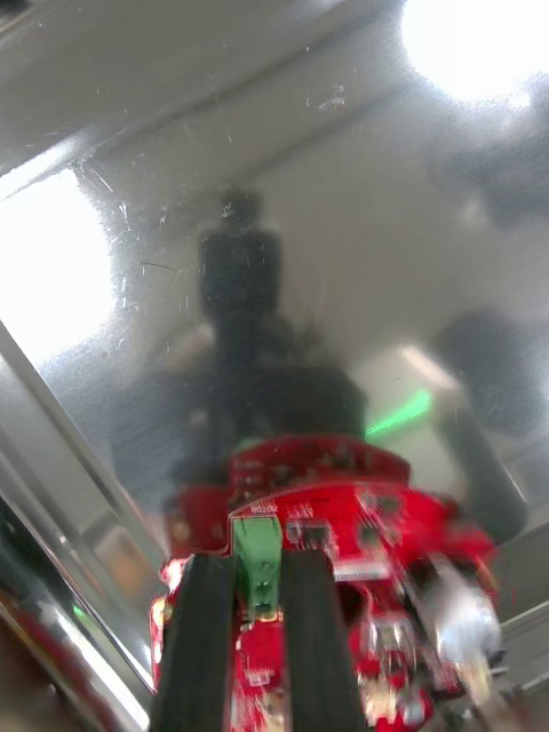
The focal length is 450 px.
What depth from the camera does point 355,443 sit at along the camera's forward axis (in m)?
0.120

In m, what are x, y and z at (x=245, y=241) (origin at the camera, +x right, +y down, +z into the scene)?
(-0.004, -0.027, 0.107)

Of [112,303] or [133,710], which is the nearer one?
[112,303]

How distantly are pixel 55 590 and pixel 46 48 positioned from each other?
13.5 centimetres

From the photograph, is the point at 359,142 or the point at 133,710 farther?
the point at 133,710

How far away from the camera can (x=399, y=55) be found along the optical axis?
0.100 metres

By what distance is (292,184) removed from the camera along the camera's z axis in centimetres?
10.5

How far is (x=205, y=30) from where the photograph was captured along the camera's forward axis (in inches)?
3.83

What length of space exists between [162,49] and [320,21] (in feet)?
0.116

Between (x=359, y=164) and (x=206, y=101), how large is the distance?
0.038m

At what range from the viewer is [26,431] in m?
0.115

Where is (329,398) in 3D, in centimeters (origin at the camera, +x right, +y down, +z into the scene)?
(1.7, 1.1, 11.7)

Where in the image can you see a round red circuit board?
[343, 504]

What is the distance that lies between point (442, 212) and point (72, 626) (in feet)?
0.485

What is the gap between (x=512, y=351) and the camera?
11.7 cm

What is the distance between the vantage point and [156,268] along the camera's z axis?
0.108 meters

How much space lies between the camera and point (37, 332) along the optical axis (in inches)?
4.30
